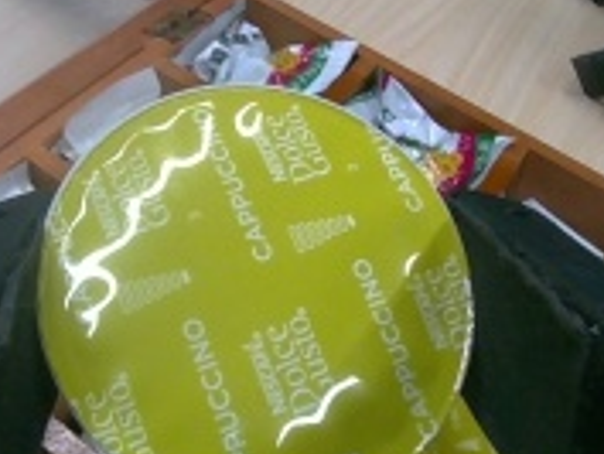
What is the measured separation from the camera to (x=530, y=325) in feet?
0.275

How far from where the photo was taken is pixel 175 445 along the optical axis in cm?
8.2

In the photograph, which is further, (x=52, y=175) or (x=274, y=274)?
(x=52, y=175)

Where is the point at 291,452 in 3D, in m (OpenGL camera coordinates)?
(-0.001, -0.025, -0.084)

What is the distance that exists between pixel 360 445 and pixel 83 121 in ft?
0.581

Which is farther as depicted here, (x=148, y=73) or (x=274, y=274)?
(x=148, y=73)

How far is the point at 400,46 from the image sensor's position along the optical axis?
1.299 feet

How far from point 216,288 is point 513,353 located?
0.110 ft

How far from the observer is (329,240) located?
0.295 ft

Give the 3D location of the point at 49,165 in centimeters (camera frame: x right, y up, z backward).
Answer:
(-7.9, 1.9, -22.2)

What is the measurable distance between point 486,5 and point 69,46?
0.808 feet

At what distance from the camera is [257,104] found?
9.2 cm

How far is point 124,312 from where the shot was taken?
84mm

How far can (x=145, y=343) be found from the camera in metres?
0.084

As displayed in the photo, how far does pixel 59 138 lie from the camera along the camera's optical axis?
23.2 cm

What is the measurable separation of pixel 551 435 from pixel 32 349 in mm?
55

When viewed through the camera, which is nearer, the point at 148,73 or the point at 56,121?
the point at 56,121
